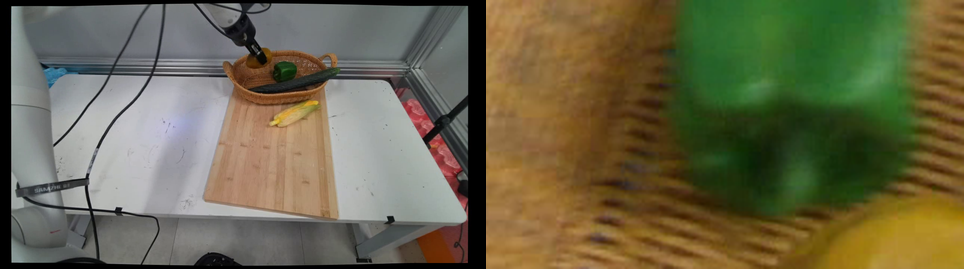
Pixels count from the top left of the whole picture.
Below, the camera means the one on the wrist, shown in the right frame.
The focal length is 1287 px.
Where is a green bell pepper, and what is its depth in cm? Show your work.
Location: (796, 35)
Edges: (674, 41), (913, 41)
Apparent span = 913 - 674 = 239 px
Physical span ≈ 5.8 cm
Depth = focal length · physical span / apparent span = 1287 · 5.8 / 239 = 31.2 cm
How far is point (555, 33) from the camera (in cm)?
37.0
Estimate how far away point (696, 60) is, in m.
0.314
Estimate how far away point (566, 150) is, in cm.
37.1
